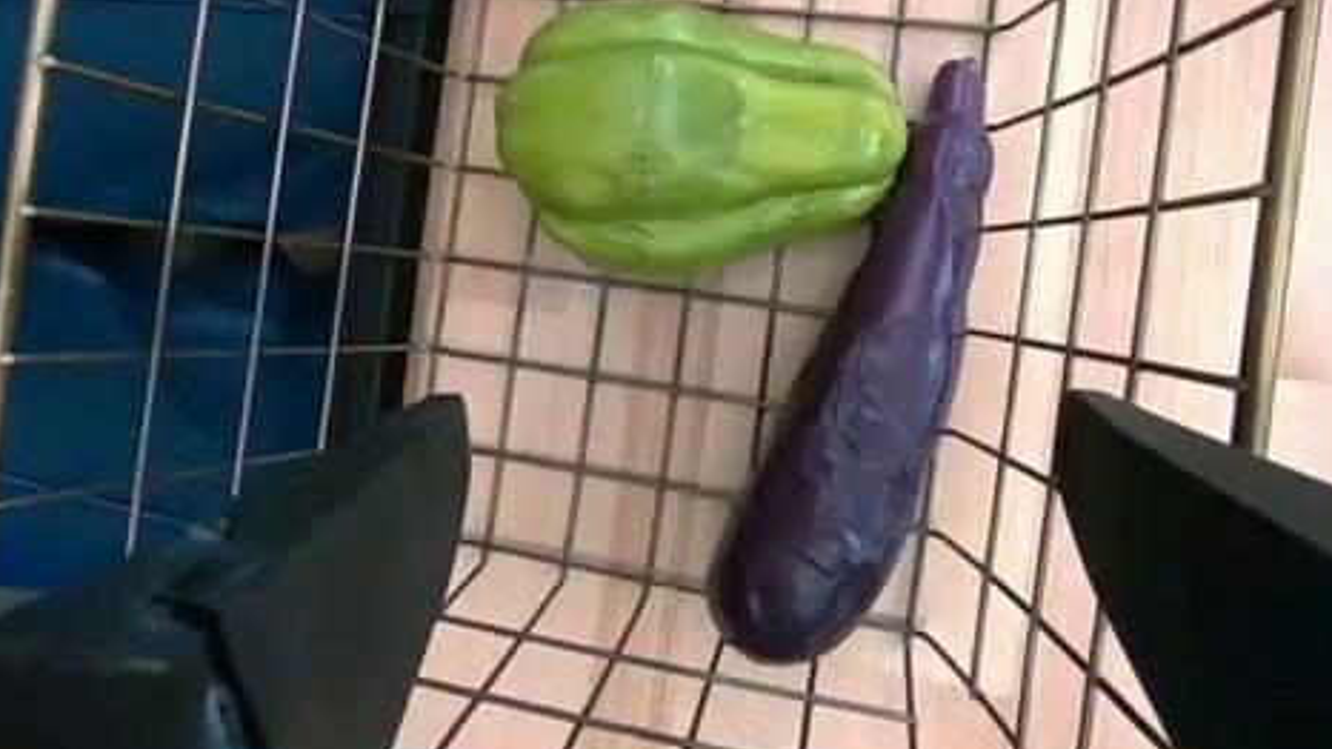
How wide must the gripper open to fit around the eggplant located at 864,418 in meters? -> About 0.036 meters
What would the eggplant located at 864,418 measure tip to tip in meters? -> About 0.143 meters
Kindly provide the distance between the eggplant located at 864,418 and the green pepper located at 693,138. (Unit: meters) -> About 0.080 meters
